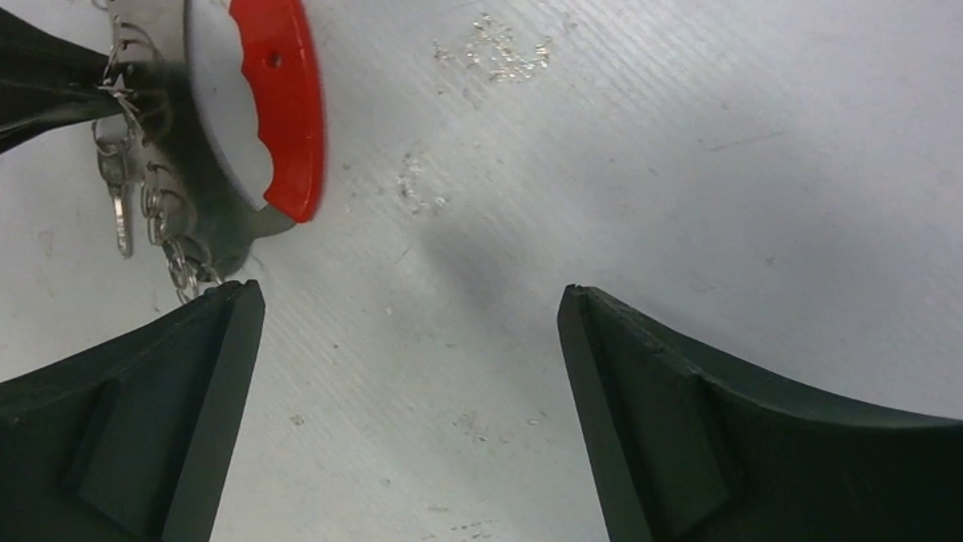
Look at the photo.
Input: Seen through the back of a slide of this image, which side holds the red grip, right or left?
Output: Right.
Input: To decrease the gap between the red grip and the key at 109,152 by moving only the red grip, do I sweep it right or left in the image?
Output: Left.
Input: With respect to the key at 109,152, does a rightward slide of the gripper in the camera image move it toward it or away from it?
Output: Away from it.
